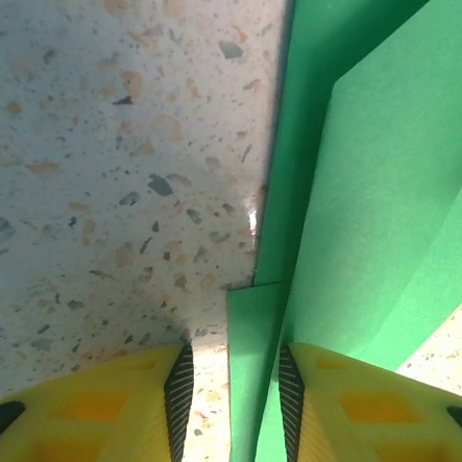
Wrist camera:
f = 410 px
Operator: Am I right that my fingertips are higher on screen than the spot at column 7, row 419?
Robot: yes
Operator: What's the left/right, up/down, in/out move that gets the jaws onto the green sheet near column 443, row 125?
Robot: 4.6 centimetres to the right; 4.9 centimetres up; 2.2 centimetres forward
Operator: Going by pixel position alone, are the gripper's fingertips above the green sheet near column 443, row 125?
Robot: no
